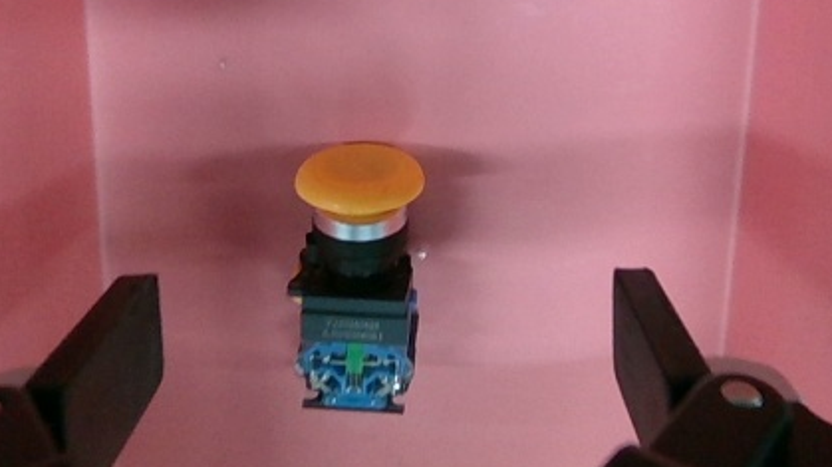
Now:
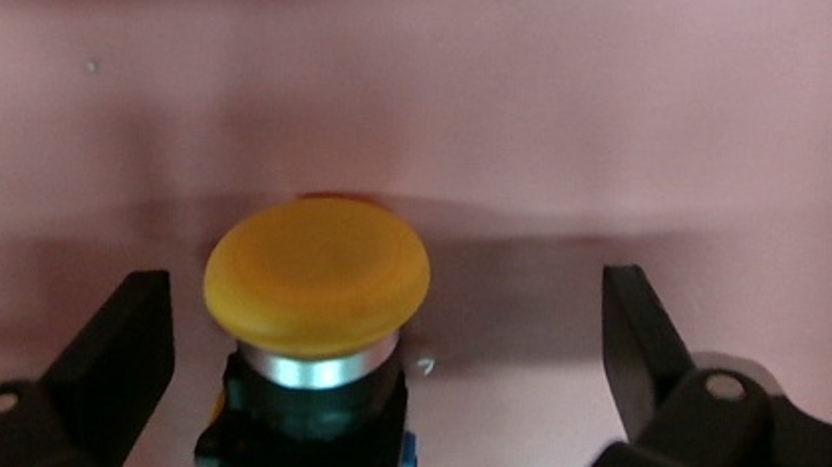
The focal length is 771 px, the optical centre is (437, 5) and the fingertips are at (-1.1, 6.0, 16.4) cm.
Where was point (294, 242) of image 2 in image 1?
[345, 166]
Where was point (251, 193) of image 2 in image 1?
[316, 142]
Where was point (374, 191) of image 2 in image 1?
[391, 140]
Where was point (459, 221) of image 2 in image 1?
[444, 158]
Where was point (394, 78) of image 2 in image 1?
[404, 70]
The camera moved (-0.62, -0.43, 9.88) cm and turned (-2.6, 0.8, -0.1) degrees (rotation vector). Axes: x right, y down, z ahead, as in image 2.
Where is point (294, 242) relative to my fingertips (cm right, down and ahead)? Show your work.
Same point in image 1: (345, 166)
Lens distortion: small
Without the rotation = (345, 166) rotated by (2.6, -0.8, 0.1) degrees = (335, 130)
Disparity in y = 130 - 242 = -112 px
Pixels from centre = 130 - 5 = 125 px
Depth = (focal length * move down - pixels from centre * move ahead) / disparity = (771 * (-0.43) - 125 * 9.88) / (-112) = (-331.53 - 1235) / (-112) = -1566.53 / (-112) = 14.0 cm
Right of the camera = (x - centre x) * depth / focal length = (294 - 437) * 14.0 / 771 = -2.6 cm
Down from the camera = (y - centre y) * depth / focal length = (242 - 5) * 14.0 / 771 = 4.3 cm
From the fingertips = (right, down, depth) - fingertips = (-2.6, 4.3, 14.0) - (-1.1, 6.0, 16.4) = (-1.5, -1.7, -2.4) cm
If I closed now, would that point be between the fingertips? no
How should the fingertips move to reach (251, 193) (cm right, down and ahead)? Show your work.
Same point in image 1: (316, 142)
Lens distortion: small
Without the rotation = (316, 142) rotated by (2.6, -0.8, 0.1) degrees = (306, 106)
Disparity in y = 106 - 193 = -87 px
Pixels from centre = 106 - 5 = 101 px
Depth = (focal length * move down - pixels from centre * move ahead) / disparity = (771 * (-0.43) - 101 * 9.88) / (-87) = (-331.53 - 997.88) / (-87) = -1329.41 / (-87) = 15.3 cm
Right of the camera = (x - centre x) * depth / focal length = (251 - 437) * 15.3 / 771 = -3.7 cm
Down from the camera = (y - centre y) * depth / focal length = (193 - 5) * 15.3 / 771 = 3.7 cm
From the fingertips = (right, down, depth) - fingertips = (-3.7, 3.7, 15.3) - (-1.1, 6.0, 16.4) = (-2.6, -2.3, -1.1) cm
If I closed now, would that point be between the fingertips? no
